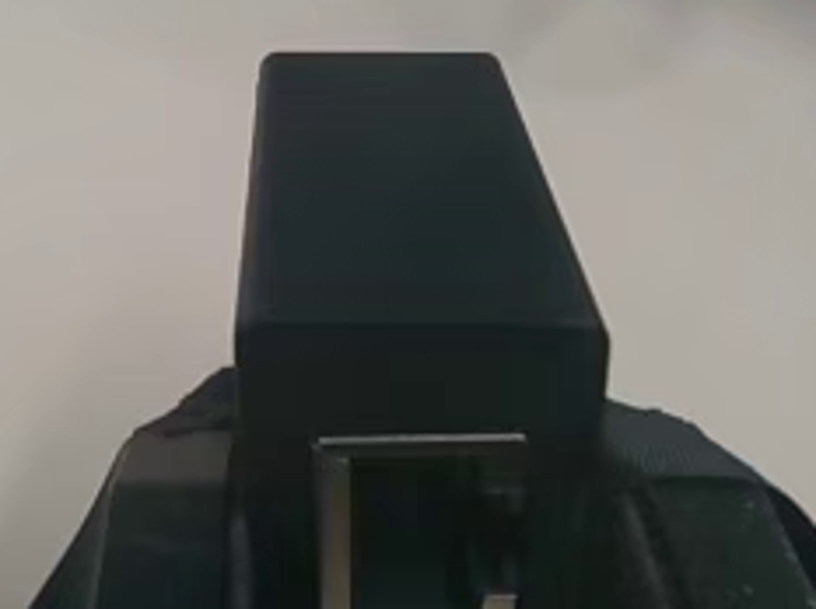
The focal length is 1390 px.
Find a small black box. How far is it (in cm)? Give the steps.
Position in the image: (422, 330)
Endpoints: (250, 546), (579, 546)
Apparent size = 579 - 250 = 329 px
Physical size ≈ 1.8 cm
Depth = focal length · physical size / apparent size = 1390 · 1.8 / 329 = 7.6 cm
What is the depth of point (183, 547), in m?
0.07
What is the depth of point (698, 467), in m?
0.08
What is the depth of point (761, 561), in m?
0.07
